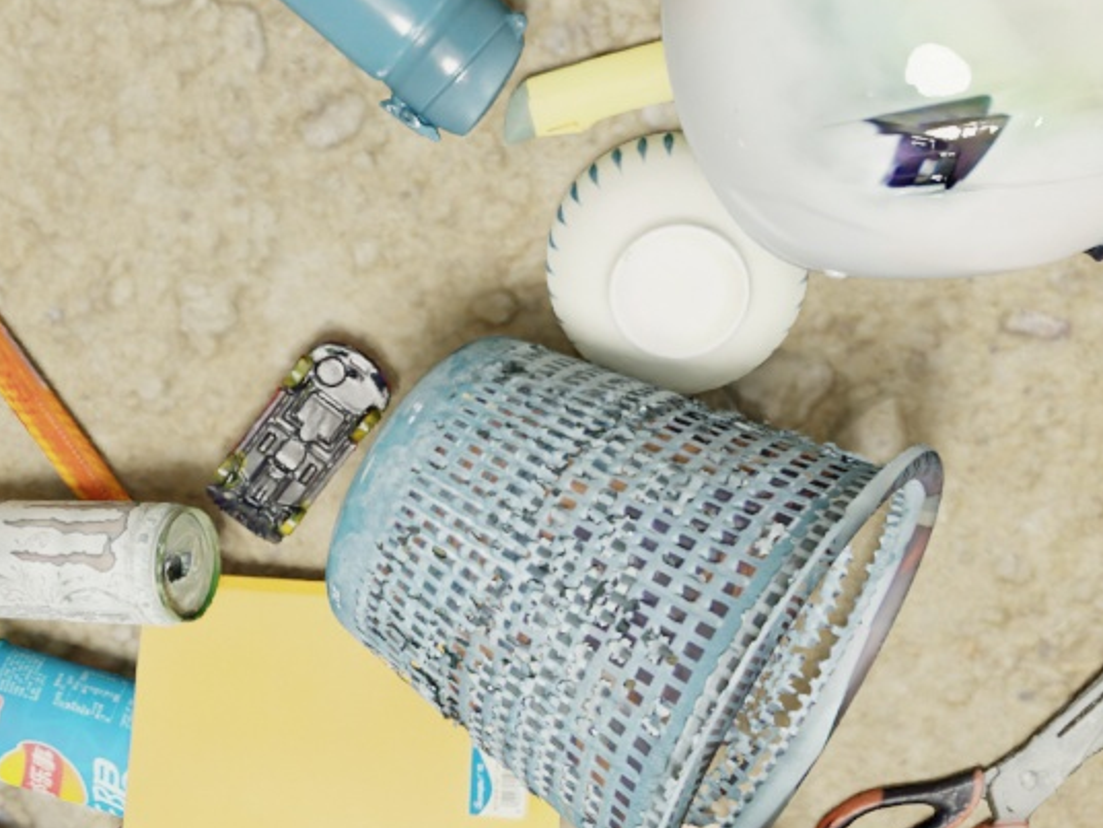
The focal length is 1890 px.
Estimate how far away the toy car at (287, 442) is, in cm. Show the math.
Edges: (365, 353), (240, 524)
Actual size ≈ 10.1 cm
Size in pixels = √((365 − 240)² + (524 − 353)²) = 212 px
Distance = focal length × actual size ÷ size in pixels = 1890 × 10.1 ÷ 212 = 90.0 cm
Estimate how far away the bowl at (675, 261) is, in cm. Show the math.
Edges: (574, 178), (750, 373)
Actual size ≈ 11.5 cm
Size in pixels = √((750 − 574)² + (373 − 178)²) = 263 px
Distance = focal length × actual size ÷ size in pixels = 1890 × 11.5 ÷ 263 = 82.6 cm
